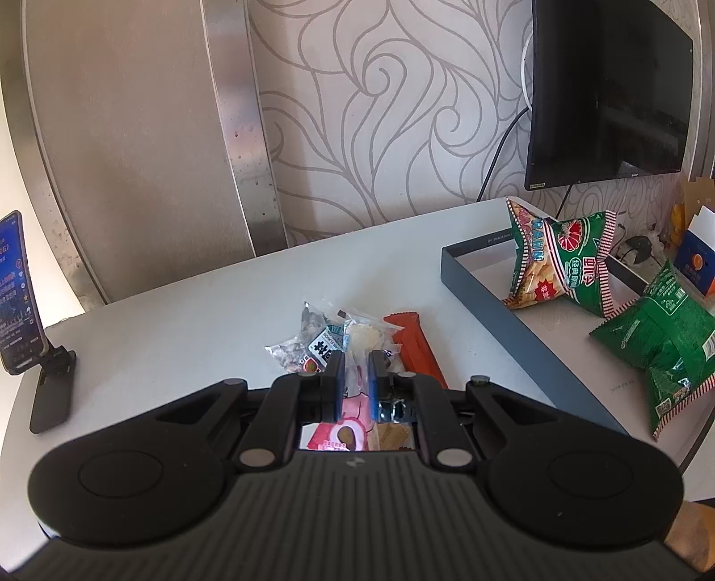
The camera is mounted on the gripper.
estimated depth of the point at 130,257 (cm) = 43.0
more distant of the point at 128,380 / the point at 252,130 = point at 252,130
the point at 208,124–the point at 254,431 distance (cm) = 42.1
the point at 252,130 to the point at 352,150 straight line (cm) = 17.8
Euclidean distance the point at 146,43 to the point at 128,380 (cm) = 40.2
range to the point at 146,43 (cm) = 27.8
